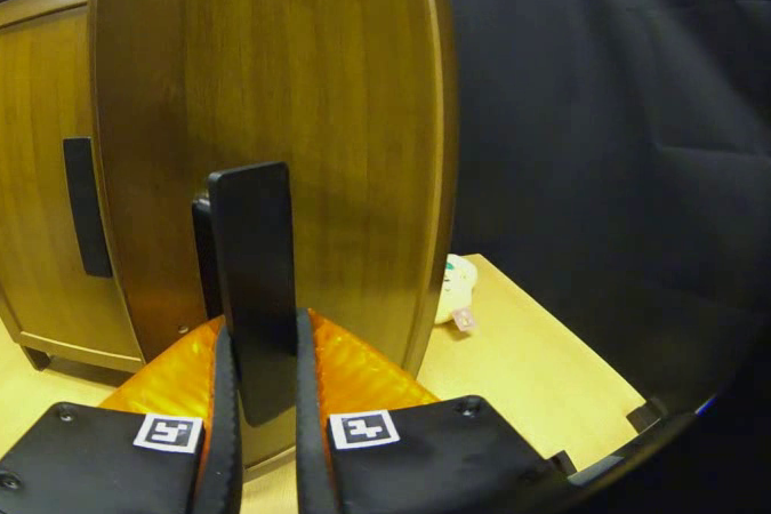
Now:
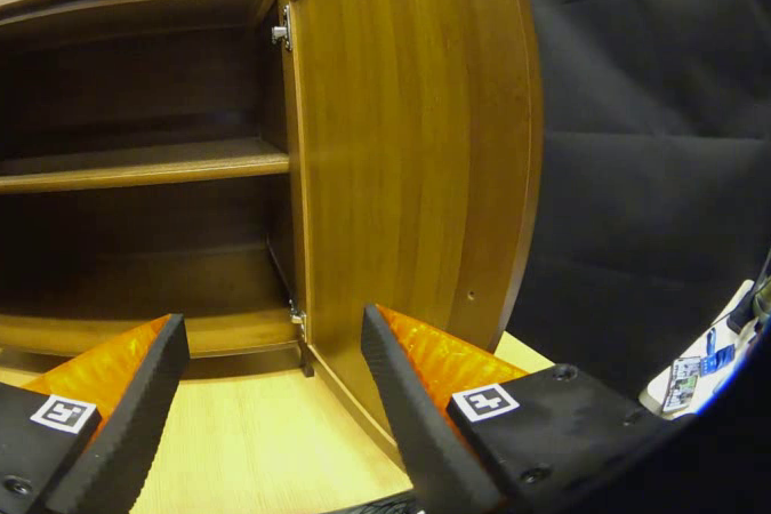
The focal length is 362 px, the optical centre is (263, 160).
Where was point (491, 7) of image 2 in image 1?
moved
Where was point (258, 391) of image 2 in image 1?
hidden
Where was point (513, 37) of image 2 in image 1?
moved
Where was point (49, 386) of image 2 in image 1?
on the gripper
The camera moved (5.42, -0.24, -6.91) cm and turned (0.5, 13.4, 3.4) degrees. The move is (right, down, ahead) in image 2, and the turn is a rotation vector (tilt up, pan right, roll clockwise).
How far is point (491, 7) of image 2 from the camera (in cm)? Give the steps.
In image 1: it moved, so can't triangulate
Depth by eye ≈ 12.2 cm
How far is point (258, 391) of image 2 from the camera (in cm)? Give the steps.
In image 1: hidden, so can't triangulate
Depth by eye ≈ 46.4 cm
